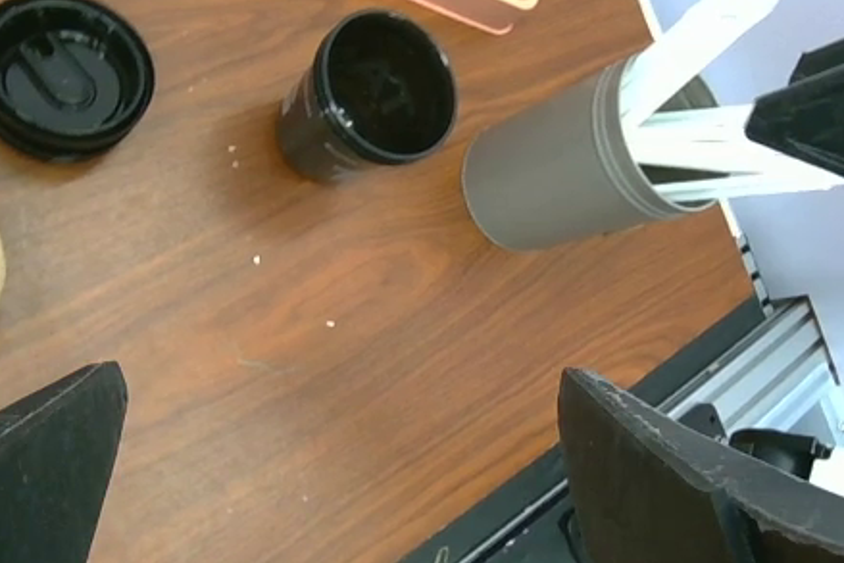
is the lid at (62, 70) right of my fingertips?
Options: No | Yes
No
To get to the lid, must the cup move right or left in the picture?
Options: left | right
left
